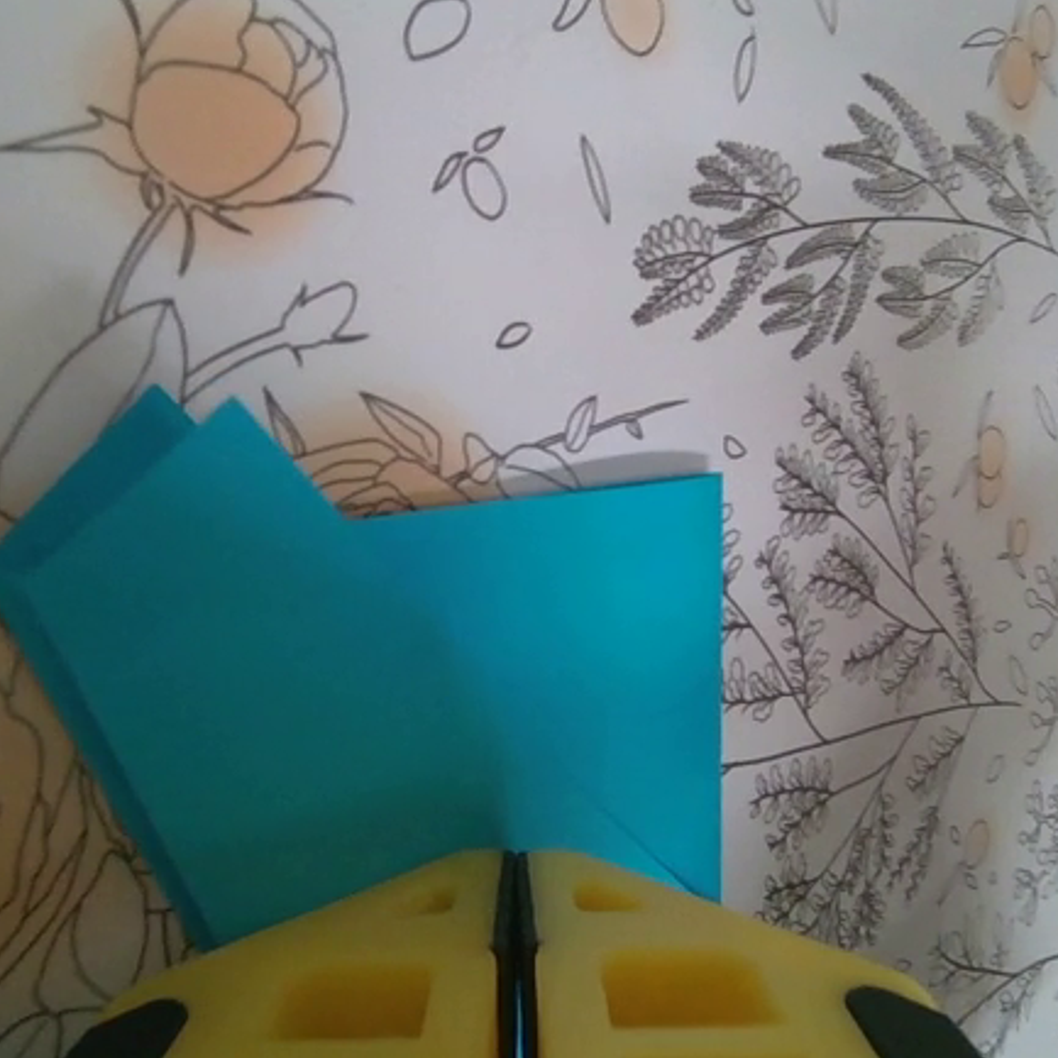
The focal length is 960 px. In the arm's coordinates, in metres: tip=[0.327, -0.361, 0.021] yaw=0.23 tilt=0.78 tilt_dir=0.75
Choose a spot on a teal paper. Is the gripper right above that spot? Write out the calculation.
Teal paper: pixel (416, 663)
Where the gripper would land: (493, 878)
Error right in the image ≈ -0.011 m
Error up in the image ≈ 0.025 m
Image right, in the arm's axes = (cos(yaw), sin(yaw)) = (cos(0.23), sin(0.23)) = (0.974, 0.228)
Image up, in the arm's axes = (-sin(yaw), cos(yaw)) = (-0.228, 0.974)
Move = error right × image right + error up × image up = -0.011 × (0.974, 0.228) + 0.025 × (-0.228, 0.974) = (-0.016, 0.022) m
Target = tip + move = (0.327, -0.361) + (-0.016, 0.022) = (0.311, -0.339) m
Distance to move = √((-0.016)² + 0.022²) = 0.027 m
Lined up (within 0.02 m)? 0.027 ≥ 0.02, so no
